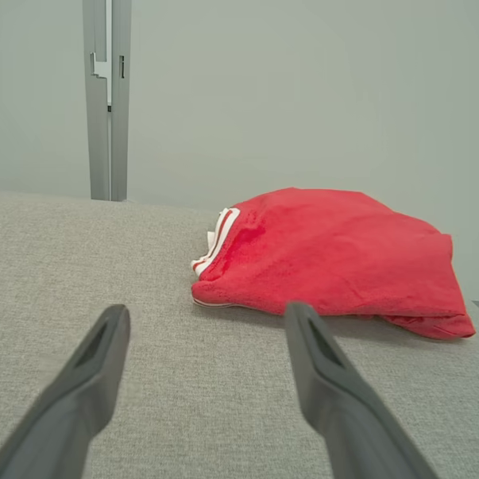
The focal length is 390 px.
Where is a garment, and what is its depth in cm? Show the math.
Location: (314, 247)
Opposite edges: (209, 238), (454, 273)
Apparent size = sqrt((454 - 209)**2 + (273 - 238)**2) = 247 px
Physical size ~ 19.2 cm
Distance = focal length * physical size / apparent size = 390 * 19.2 / 247 = 30.3 cm
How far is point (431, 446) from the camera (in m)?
0.235
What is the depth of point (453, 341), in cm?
32.5
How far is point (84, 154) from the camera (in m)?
0.772
